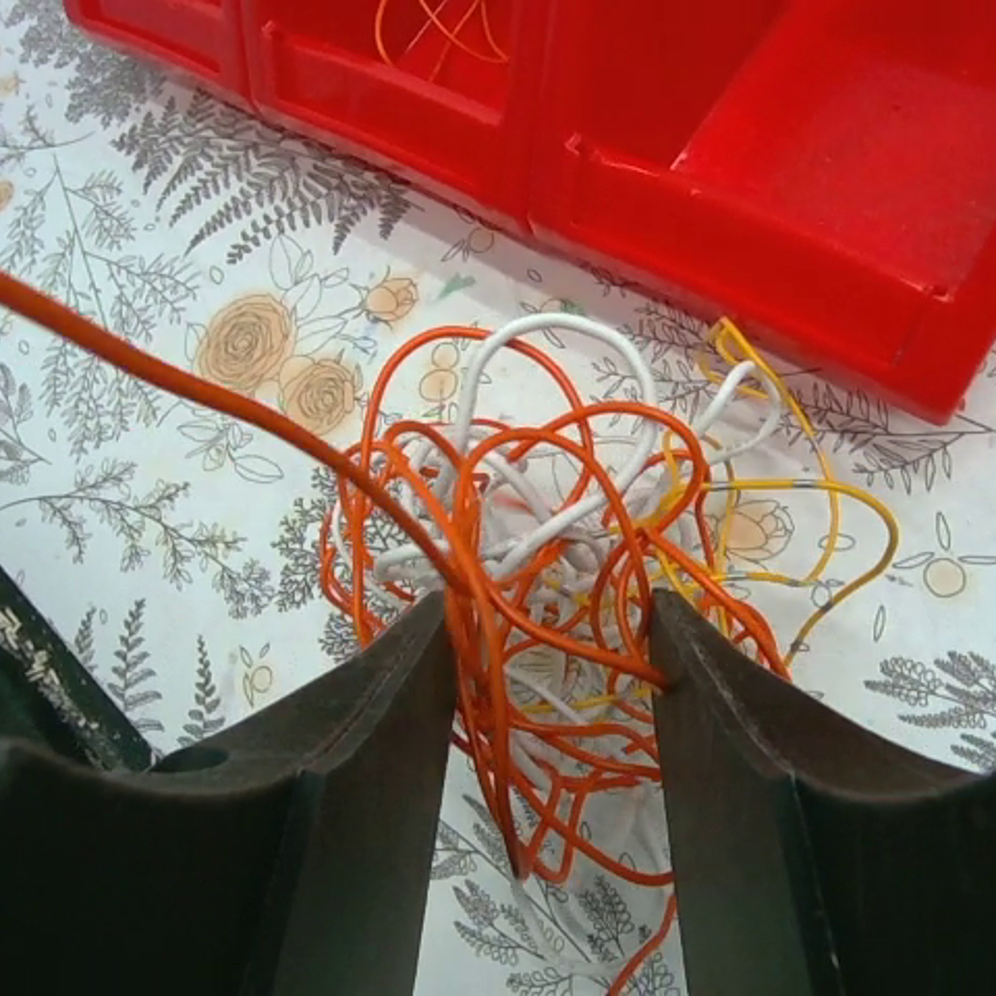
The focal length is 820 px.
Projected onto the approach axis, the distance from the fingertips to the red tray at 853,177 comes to 14 centimetres.
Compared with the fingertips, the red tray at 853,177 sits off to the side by 8 centimetres to the right.
